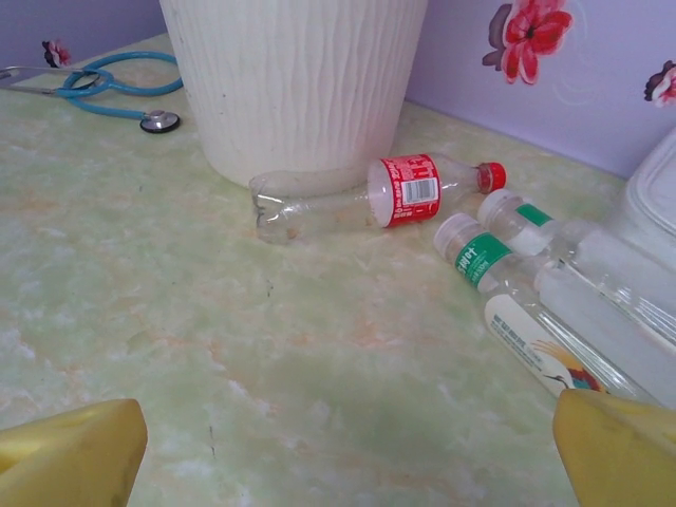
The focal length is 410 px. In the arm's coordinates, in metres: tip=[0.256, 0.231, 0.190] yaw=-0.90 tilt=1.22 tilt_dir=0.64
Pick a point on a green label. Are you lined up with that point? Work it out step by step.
Green label: pixel (484, 250)
Going straight down, the gripper lands: below the image
Gap right in the image: about 0.116 m
Gap up in the image: about 0.185 m
Image right, in the arm's axes = (cos(yaw), sin(yaw)) = (cos(-0.90), sin(-0.90)) = (0.622, -0.783)
Image up, in the arm's axes = (-sin(yaw), cos(yaw)) = (0.783, 0.622)
Move = gap right * image right + gap up * image up = 0.116 * (0.622, -0.783) + 0.185 * (0.783, 0.622) = (0.217, 0.024) m
Target = tip + move = (0.256, 0.231) + (0.217, 0.024) = (0.473, 0.255) m
Length of the move = sqrt(0.217^2 + 0.024^2) = 0.218 m
Lined up (within 0.02 m)? 0.218 >= 0.02, so no
